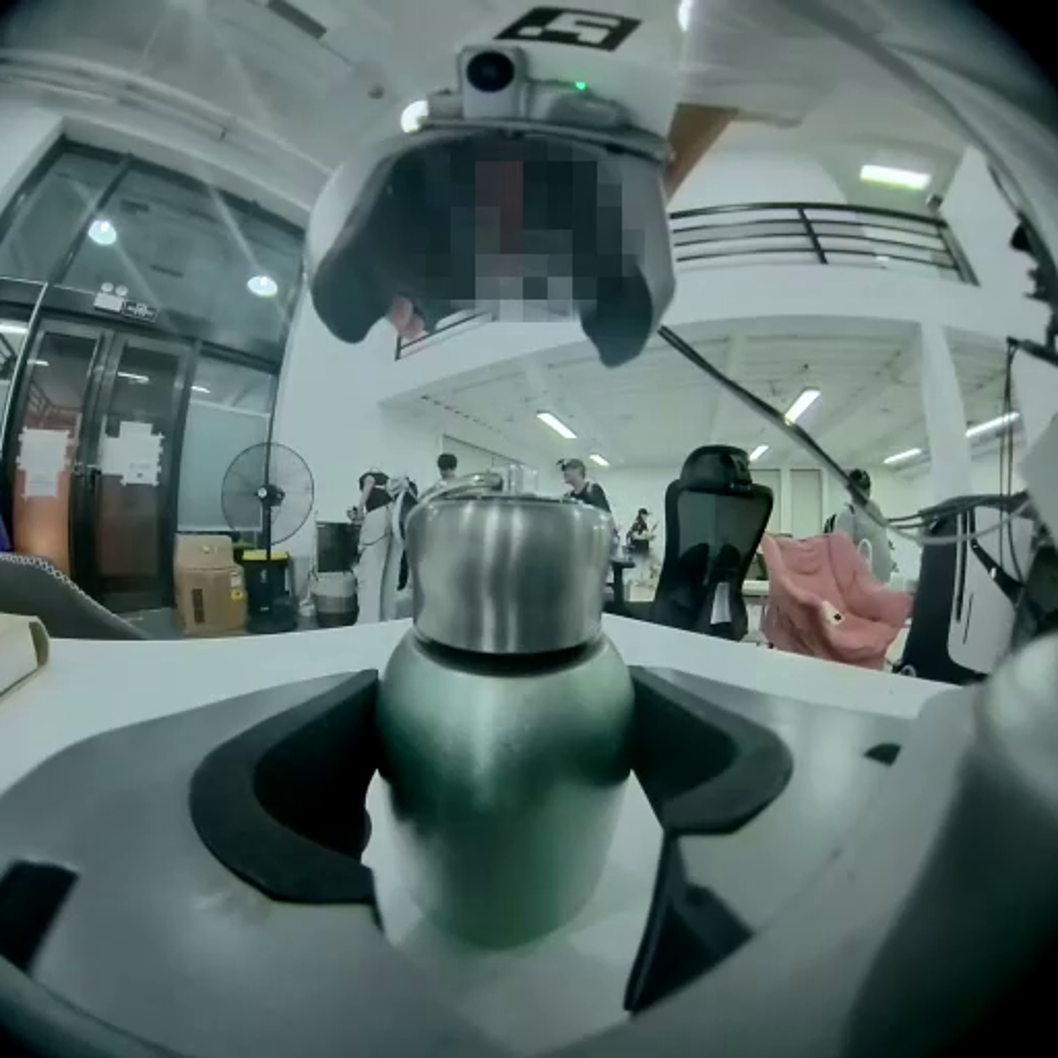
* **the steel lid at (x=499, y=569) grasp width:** 51 millimetres
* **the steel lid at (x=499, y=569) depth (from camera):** 69 millimetres
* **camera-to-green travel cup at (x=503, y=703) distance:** 66 millimetres
